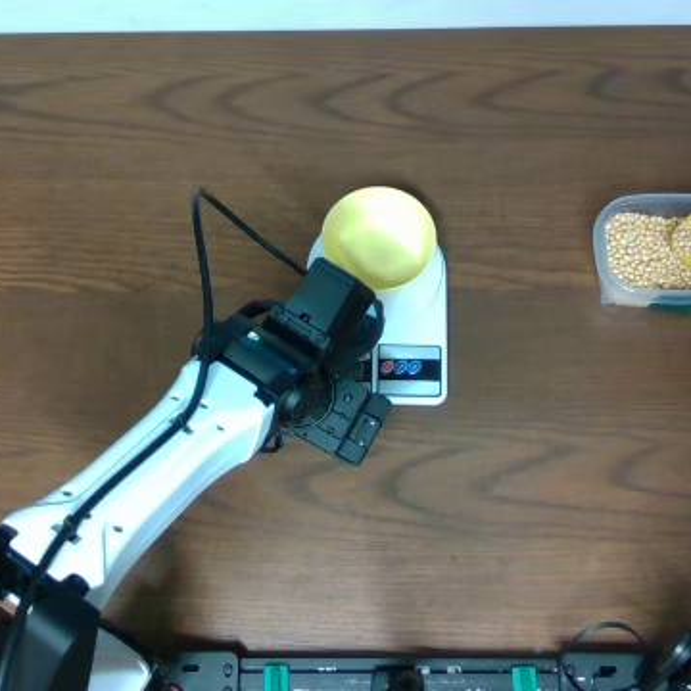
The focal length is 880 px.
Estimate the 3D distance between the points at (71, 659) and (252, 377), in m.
0.206
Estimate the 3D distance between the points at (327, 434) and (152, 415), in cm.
24.9
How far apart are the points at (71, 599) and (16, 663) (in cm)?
4.0
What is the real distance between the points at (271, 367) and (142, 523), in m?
0.143
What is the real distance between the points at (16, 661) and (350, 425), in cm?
37.5
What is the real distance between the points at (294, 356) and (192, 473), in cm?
11.8
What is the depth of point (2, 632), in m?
0.467
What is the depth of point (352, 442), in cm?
76.0
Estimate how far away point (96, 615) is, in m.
0.418
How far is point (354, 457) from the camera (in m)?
0.758
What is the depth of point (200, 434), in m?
0.520
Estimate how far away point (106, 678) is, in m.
0.604
